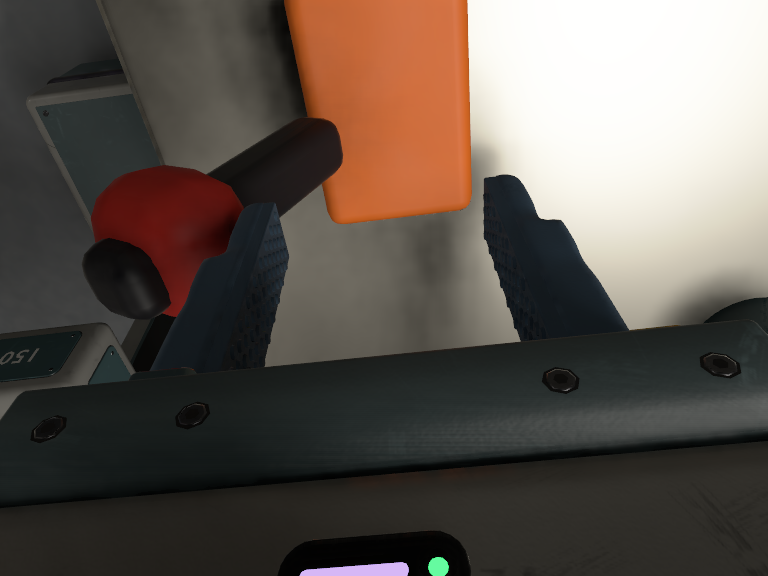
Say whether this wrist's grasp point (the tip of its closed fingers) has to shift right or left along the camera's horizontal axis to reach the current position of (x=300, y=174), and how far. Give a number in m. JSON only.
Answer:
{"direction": "left", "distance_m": 0.032}

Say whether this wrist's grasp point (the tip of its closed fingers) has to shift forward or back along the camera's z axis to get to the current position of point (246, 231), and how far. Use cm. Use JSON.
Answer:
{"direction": "back", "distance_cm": 1.9}

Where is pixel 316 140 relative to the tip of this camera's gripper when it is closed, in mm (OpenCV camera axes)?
(-27, -38, 52)

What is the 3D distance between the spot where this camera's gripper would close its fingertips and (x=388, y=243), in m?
0.242

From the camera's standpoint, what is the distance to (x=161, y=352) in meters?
0.106

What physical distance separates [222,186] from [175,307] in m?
0.041

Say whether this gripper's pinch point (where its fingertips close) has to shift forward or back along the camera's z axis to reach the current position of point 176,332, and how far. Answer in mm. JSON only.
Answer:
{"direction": "back", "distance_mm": 52}

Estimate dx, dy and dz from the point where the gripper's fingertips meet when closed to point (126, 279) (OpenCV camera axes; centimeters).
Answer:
(-7.3, 1.9, -1.0)

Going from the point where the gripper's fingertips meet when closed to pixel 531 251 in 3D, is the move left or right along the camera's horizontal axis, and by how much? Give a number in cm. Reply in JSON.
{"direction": "right", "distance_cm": 3.4}

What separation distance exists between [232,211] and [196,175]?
0.051 feet

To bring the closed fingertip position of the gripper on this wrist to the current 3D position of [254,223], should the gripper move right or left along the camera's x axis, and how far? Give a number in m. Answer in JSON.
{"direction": "left", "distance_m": 0.035}

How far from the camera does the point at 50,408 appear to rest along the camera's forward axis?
7.8 centimetres

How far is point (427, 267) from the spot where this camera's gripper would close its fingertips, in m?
0.259

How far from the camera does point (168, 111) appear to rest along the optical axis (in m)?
0.340

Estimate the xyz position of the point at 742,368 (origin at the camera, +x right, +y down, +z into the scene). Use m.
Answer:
(0.047, 0.010, 0.069)

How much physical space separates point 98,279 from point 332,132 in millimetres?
111

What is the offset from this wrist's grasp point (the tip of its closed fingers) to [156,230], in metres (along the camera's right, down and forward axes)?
(-0.065, 0.005, -0.010)

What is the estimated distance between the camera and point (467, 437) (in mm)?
65

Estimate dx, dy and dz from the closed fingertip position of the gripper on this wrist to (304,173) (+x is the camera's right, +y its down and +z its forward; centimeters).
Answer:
(-3.1, -2.4, 4.8)

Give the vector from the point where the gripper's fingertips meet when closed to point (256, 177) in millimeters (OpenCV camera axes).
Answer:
(-45, -18, 28)
